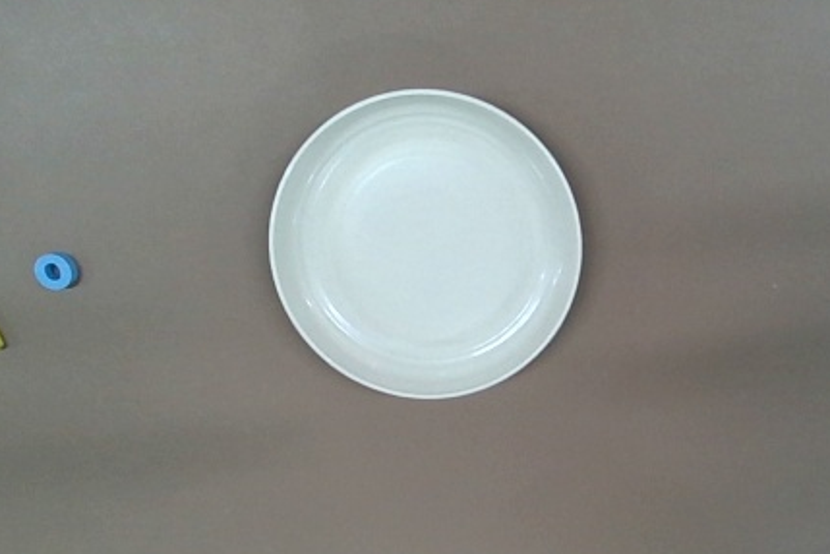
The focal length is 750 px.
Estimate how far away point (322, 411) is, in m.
0.538
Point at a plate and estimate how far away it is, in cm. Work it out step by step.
Position in the image: (428, 221)
Opposite edges: (269, 244), (581, 244)
Size in pixels = 581 - 269 = 312 px
True size ≈ 19.8 cm
Depth = focal length · true size / size in pixels = 750 · 19.8 / 312 = 47.6 cm
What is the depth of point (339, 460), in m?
0.550
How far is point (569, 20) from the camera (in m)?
0.453
